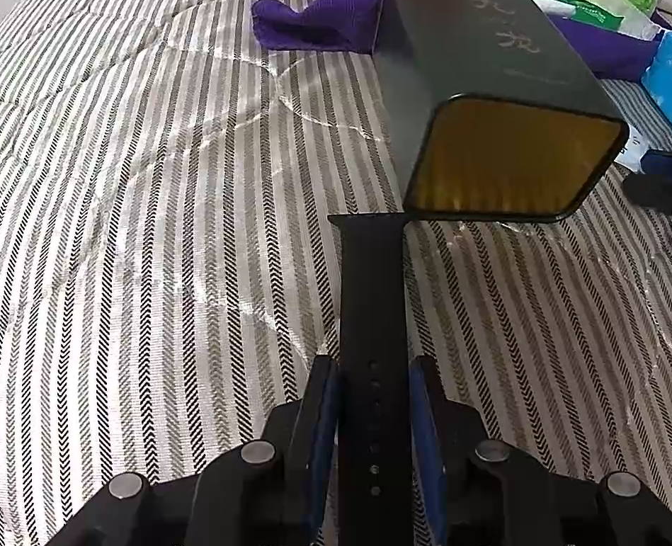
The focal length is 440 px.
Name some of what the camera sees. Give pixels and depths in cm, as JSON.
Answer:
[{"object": "dark green box", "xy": [493, 83], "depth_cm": 12.2}, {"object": "black watch strap", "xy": [370, 334], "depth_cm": 13.2}, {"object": "striped bed cover", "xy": [95, 228], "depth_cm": 15.8}]

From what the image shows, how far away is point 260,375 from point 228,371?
1.0 centimetres

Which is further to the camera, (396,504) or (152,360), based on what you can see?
(152,360)

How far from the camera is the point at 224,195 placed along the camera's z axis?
6.70 inches

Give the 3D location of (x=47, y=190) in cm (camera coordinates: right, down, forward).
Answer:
(-13.4, -3.6, 16.6)

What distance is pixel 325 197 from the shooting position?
17.2cm

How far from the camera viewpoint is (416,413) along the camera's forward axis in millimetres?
102

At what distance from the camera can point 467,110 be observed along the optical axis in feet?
0.403

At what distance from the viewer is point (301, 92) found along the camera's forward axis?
207 millimetres

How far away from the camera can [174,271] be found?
151 millimetres

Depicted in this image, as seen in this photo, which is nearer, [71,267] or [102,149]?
[71,267]

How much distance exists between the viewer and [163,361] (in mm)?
134

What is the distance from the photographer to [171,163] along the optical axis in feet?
0.581

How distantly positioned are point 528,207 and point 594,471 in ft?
0.359

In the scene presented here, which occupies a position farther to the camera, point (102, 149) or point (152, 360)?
point (102, 149)

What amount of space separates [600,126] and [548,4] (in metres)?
0.146

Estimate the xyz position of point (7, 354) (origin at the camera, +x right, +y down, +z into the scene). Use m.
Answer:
(-0.124, 0.031, 0.127)

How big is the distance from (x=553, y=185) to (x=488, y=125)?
0.047 meters
